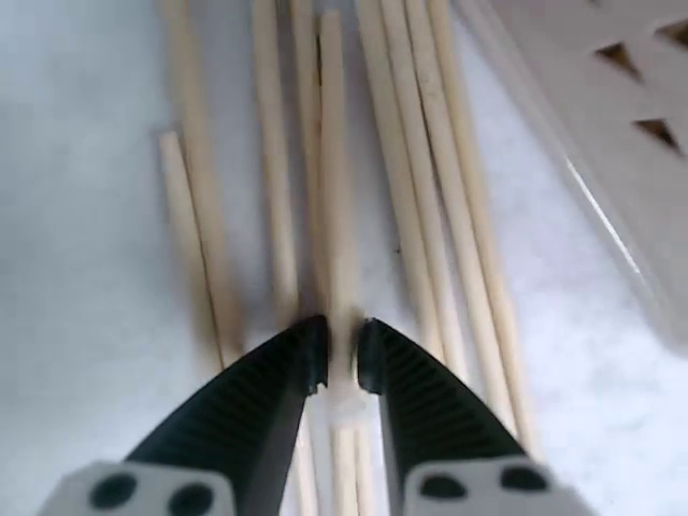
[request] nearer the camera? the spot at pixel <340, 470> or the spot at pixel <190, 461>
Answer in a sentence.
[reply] The spot at pixel <190, 461> sits closer.
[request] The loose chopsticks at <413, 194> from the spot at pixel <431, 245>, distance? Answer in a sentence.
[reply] It's about 1.4 cm.
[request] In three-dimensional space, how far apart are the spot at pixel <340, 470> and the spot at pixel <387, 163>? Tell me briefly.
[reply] 8.2 cm or so.
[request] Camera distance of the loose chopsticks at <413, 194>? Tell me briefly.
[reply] 11.8 cm from the camera.
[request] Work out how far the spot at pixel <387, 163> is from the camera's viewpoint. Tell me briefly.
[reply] Looks like 11.6 cm.
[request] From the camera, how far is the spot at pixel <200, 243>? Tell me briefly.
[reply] Roughly 11.5 cm.
